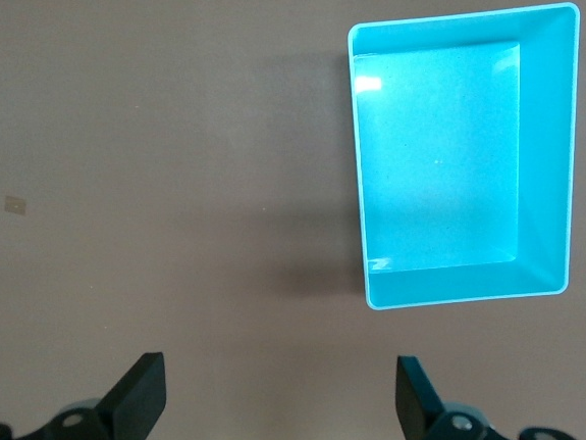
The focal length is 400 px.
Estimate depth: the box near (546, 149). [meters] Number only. 0.472
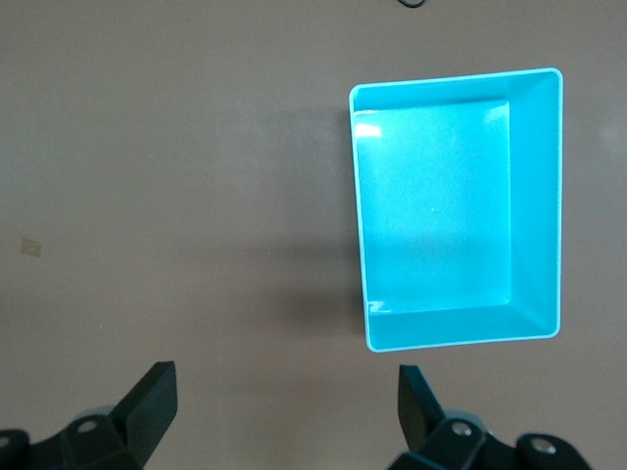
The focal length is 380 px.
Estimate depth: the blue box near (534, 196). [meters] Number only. 0.486
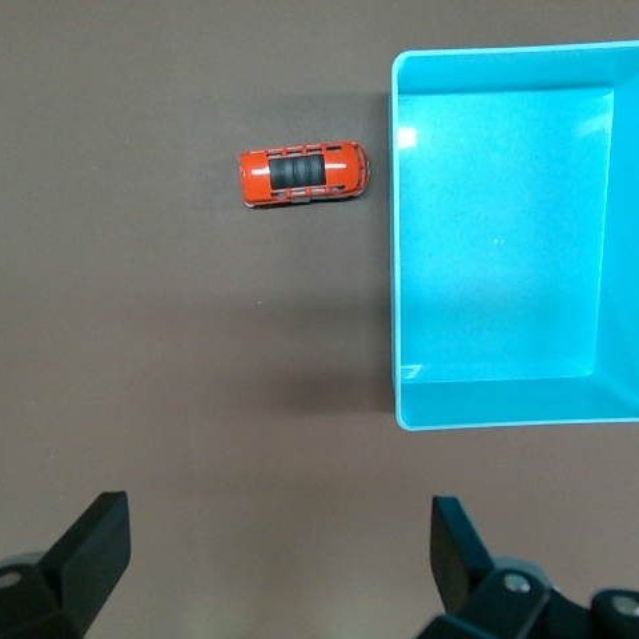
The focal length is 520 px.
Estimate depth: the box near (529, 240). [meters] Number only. 0.526
